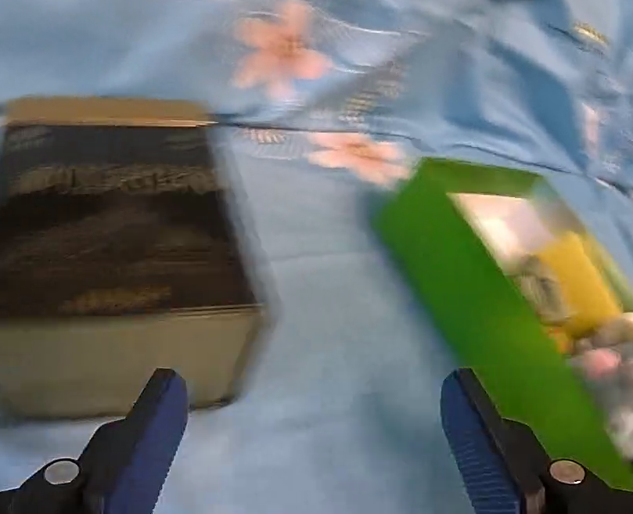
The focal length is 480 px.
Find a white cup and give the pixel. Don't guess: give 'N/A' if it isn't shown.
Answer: N/A
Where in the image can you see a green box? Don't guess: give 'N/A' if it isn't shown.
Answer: 462,293
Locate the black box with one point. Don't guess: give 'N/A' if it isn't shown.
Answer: 110,248
